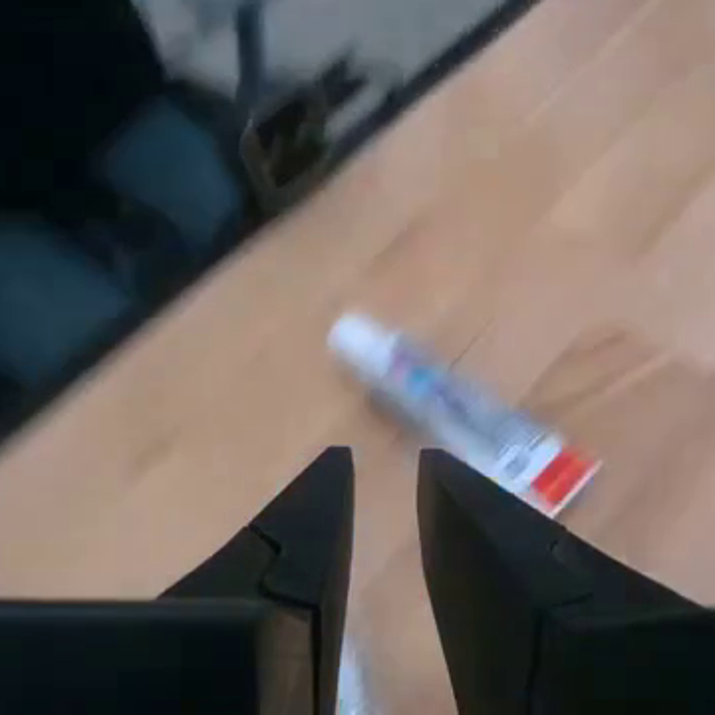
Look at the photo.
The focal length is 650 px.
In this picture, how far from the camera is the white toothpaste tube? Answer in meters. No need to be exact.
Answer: Measured from the camera, the white toothpaste tube is 0.21 metres away.
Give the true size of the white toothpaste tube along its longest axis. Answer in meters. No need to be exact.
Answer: Measured along its longest side, the white toothpaste tube is about 0.10 metres.
